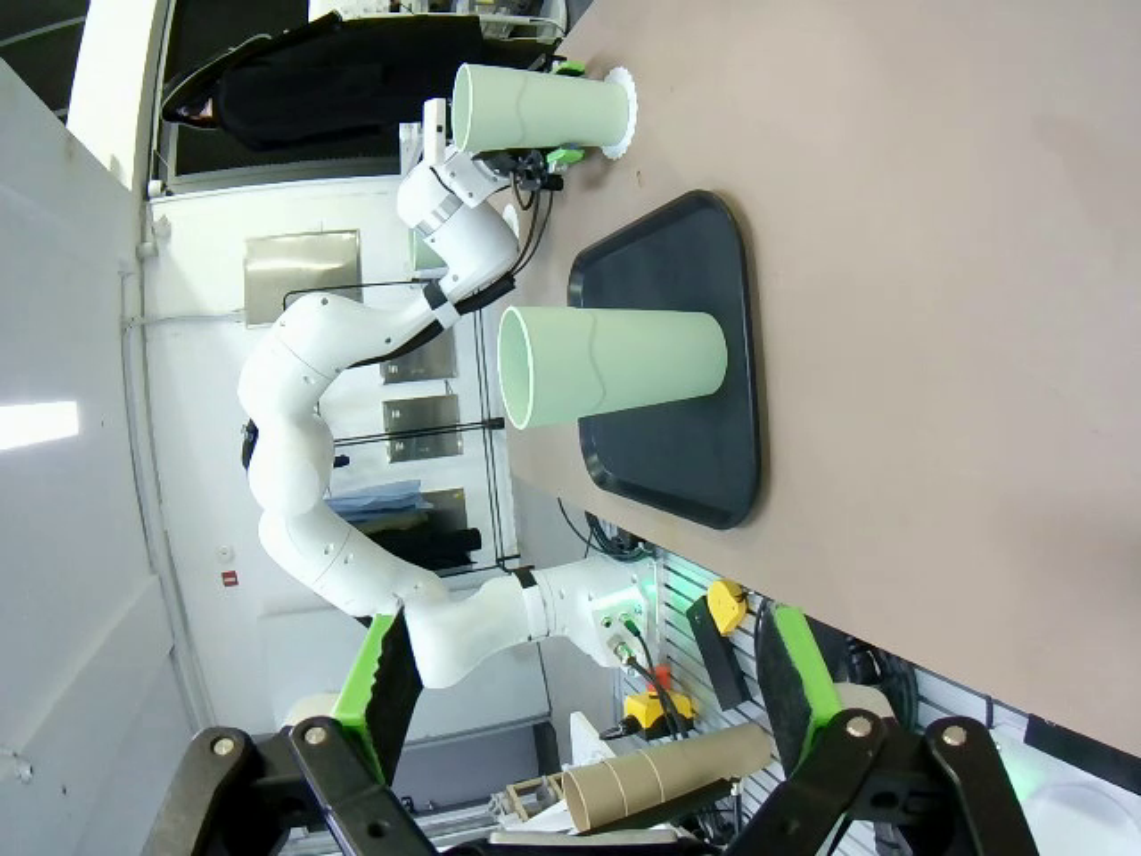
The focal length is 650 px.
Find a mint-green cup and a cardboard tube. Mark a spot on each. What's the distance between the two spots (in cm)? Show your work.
Mint-green cup: pixel (573, 364), depth: about 42.6 cm
Cardboard tube: pixel (615, 789), depth: about 64.8 cm
Offset in the image plane: about 43.5 cm
Depth offset = 64.8 - 42.6 = 22.2 cm
Straight-line distance = sqrt(offset in the image plane^2 + depth offset^2) = sqrt(43.5^2 + 22.2^2) = 48.8 cm
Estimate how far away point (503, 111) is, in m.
0.52
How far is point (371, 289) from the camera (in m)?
4.01
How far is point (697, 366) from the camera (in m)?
0.47
